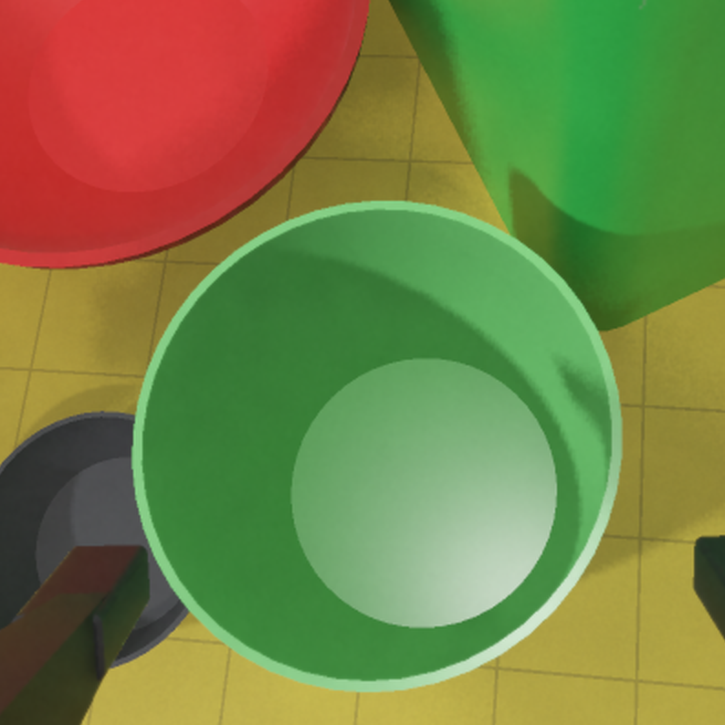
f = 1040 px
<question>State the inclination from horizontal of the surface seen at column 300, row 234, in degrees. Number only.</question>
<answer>88</answer>
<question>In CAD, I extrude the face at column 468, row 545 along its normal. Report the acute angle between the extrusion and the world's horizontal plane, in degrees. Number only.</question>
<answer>90</answer>
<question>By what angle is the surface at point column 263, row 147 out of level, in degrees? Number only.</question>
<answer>43</answer>
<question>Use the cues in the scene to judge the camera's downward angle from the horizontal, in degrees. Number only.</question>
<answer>73</answer>
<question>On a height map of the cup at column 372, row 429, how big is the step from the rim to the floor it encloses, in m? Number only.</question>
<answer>0.068</answer>
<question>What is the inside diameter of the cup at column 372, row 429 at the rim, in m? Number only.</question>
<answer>0.071</answer>
